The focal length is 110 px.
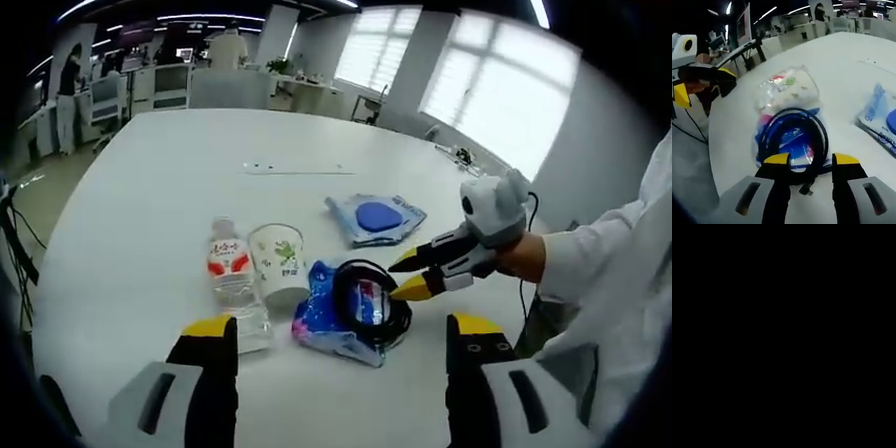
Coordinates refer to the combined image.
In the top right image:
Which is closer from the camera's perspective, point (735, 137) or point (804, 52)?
point (735, 137)

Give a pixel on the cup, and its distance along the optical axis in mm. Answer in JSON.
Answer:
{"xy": [792, 86], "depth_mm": 194}

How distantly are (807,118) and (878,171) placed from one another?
0.458 feet

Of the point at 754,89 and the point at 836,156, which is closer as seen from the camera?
the point at 836,156

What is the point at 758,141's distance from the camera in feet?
0.582

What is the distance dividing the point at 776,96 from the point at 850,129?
0.475 feet

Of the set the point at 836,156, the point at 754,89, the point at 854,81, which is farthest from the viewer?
the point at 754,89

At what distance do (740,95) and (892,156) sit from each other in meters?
0.468

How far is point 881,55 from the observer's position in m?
0.249

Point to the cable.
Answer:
[820, 144]

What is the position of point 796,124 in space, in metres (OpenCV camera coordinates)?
(0.019, 0.020, 0.164)

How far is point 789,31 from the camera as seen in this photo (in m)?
3.873

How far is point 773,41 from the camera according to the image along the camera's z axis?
1649mm

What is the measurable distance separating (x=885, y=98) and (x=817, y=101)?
150mm

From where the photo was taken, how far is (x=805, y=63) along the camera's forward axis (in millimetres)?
373

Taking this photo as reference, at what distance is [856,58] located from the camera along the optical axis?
286 millimetres

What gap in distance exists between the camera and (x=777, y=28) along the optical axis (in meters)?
3.802

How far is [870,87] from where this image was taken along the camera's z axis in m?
0.184

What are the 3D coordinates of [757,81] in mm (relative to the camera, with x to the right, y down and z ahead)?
(-111, -120, 413)
